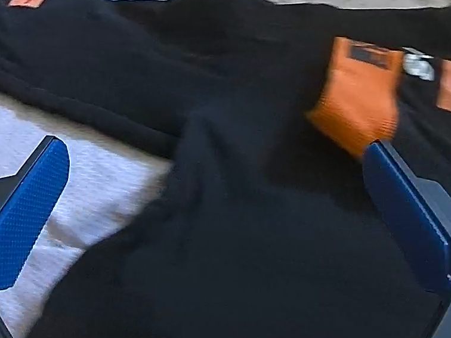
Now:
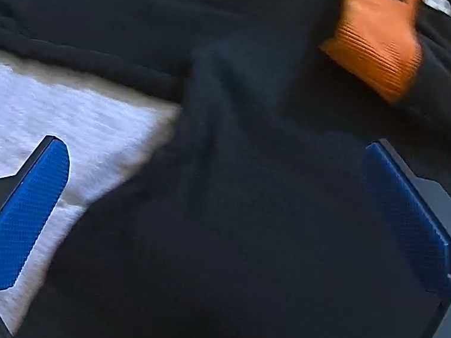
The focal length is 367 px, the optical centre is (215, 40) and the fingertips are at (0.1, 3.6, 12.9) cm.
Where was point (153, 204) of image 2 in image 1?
[144, 253]
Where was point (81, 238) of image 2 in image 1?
[77, 279]
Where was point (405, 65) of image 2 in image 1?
[381, 133]
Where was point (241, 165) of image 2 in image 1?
[225, 221]
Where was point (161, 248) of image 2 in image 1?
[149, 292]
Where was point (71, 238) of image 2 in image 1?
[68, 278]
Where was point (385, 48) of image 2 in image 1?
[364, 117]
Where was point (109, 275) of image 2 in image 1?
[101, 312]
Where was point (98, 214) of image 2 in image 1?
[93, 257]
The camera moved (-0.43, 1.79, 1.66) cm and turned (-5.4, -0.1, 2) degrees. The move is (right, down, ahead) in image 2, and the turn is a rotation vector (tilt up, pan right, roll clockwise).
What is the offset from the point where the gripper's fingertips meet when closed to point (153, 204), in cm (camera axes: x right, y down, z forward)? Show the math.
Same point in image 1: (144, 253)
Lens distortion: too large to triangulate
Estimated depth ~ 15.2 cm
Right of the camera ~ -2.8 cm
Down from the camera ~ 7.4 cm
Offset = (right, down, depth) - fingertips = (-2.8, 7.4, 15.2) - (0.1, 3.6, 12.9) = (-2.9, 3.8, 2.3) cm
If I closed now, would that point be between the fingertips? no
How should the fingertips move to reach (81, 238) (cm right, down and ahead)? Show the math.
Same point in image 1: (77, 279)
Lens distortion: too large to triangulate
Estimated depth ~ 14.0 cm
Right of the camera ~ -6.1 cm
Down from the camera ~ 8.9 cm
Offset = (right, down, depth) - fingertips = (-6.1, 8.9, 14.0) - (0.1, 3.6, 12.9) = (-6.2, 5.3, 1.1) cm
If I closed now, would that point be between the fingertips? no
